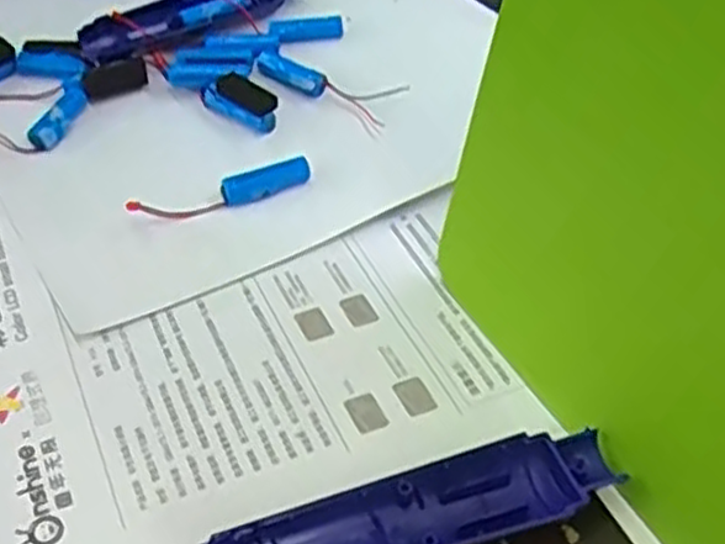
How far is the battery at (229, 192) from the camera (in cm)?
49.7
